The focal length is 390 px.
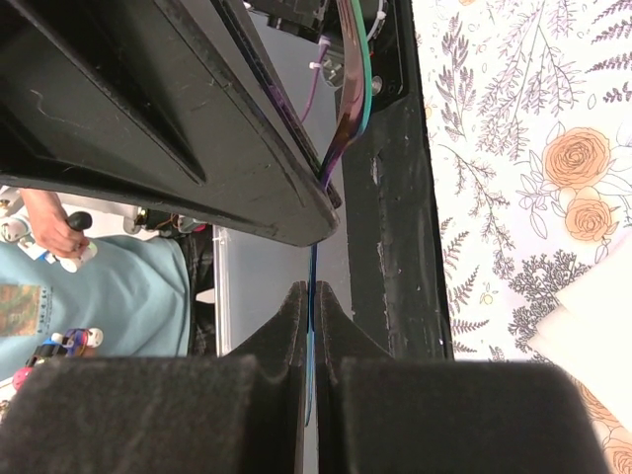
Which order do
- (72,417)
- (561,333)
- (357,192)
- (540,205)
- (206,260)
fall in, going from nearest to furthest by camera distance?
1. (72,417)
2. (561,333)
3. (540,205)
4. (357,192)
5. (206,260)

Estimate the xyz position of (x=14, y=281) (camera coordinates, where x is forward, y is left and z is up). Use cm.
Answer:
(90.2, 71.1, -9.5)

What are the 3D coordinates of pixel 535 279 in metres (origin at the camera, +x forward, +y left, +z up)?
(0.270, -0.154, -0.027)

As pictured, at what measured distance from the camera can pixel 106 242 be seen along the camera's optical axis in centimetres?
103.3

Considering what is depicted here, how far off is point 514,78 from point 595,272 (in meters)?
0.157

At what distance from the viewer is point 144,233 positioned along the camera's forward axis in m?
1.046

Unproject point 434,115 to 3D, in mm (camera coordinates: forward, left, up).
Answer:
(347, -106, 113)

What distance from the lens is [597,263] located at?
0.709 feet

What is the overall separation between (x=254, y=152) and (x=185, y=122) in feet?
0.052

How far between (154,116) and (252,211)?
0.100ft

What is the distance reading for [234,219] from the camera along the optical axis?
0.324 ft

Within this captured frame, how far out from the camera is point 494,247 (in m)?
0.297

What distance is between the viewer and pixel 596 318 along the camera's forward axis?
20.6 centimetres

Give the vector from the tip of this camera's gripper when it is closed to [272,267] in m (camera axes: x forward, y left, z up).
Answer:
(0.455, 0.067, -0.021)

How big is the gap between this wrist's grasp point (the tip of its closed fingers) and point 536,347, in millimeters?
170

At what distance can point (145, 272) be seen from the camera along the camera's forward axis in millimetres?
1001

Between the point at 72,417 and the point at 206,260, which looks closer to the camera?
the point at 72,417

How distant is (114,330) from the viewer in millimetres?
955

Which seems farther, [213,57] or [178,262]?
[178,262]

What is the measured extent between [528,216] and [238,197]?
0.249m

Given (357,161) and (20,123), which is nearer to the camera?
(20,123)

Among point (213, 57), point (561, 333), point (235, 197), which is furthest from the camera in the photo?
point (561, 333)

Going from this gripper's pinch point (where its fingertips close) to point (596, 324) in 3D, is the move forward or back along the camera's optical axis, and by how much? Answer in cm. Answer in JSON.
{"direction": "forward", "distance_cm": 5.7}

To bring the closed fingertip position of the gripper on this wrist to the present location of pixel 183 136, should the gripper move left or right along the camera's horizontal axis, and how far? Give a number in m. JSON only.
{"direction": "left", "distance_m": 0.028}

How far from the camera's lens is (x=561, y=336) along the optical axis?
0.733 feet

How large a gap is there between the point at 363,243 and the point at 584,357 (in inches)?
9.43

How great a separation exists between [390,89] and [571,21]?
16.4 cm
